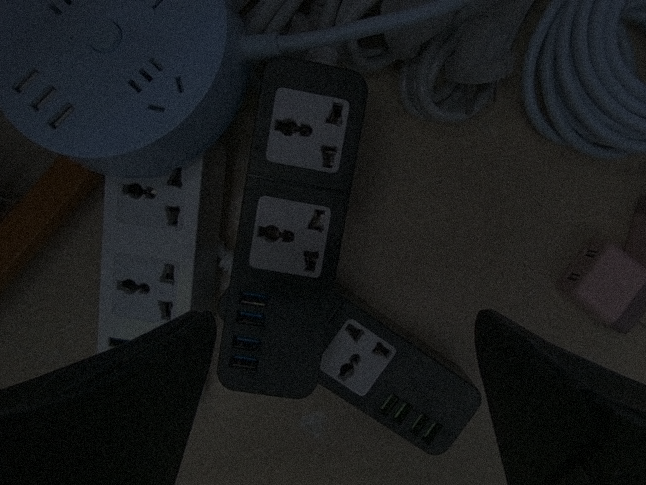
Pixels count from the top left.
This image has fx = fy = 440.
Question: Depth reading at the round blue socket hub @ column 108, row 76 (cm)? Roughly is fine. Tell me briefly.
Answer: 19 cm, roughly.

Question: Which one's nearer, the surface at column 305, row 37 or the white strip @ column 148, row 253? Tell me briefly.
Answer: That would be the surface at column 305, row 37.

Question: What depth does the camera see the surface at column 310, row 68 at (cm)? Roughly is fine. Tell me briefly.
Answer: The depth is 20 cm.

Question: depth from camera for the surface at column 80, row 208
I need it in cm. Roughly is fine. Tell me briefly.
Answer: 27 cm or so.

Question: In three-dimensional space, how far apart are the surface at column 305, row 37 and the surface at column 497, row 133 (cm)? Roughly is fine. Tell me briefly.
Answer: approx 14 cm

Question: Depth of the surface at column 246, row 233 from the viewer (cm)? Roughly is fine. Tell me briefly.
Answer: Close to 21 cm.

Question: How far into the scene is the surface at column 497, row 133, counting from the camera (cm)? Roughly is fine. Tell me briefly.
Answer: It's roughly 26 cm from the lens.

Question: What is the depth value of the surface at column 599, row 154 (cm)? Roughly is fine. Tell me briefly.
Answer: It's about 24 cm away.

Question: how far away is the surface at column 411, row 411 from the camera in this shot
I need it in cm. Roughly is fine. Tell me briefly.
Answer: Estimated at 25 cm.

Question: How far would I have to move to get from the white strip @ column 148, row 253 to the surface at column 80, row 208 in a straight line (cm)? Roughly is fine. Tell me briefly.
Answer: Just about 7 cm.

